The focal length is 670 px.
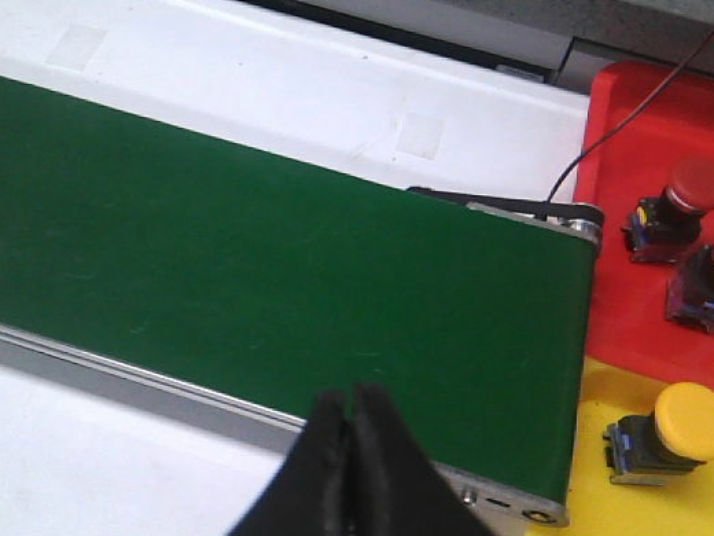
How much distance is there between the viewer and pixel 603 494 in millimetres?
386

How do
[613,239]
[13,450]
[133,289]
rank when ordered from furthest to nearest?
1. [613,239]
2. [13,450]
3. [133,289]

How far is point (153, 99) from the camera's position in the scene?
50.5 cm

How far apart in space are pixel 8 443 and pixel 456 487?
0.802ft

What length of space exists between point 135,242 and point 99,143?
73 mm

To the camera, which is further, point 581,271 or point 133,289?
point 581,271

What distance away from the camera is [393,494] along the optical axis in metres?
0.08

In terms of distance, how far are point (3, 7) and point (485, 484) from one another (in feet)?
1.70

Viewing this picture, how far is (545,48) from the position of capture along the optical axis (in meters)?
0.53

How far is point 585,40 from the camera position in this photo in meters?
0.51

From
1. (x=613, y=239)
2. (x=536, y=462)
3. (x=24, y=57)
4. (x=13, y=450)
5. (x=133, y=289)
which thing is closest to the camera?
(x=536, y=462)

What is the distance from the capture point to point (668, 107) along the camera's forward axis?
0.52m

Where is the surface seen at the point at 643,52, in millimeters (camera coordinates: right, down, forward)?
(203, -152, 484)

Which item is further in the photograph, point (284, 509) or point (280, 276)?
point (280, 276)

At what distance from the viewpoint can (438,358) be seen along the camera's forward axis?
1.130 feet

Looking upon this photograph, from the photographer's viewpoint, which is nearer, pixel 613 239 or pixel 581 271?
pixel 581 271

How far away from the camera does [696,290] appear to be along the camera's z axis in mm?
411

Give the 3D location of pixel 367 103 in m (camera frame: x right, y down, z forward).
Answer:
(0.008, -0.126, 0.518)

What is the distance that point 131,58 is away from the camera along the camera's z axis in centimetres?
52.5

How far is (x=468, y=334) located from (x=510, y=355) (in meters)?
0.02

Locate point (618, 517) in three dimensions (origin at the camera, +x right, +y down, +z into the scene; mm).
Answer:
(144, 137, 381)

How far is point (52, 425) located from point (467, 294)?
242 mm

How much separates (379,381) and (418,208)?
107 mm
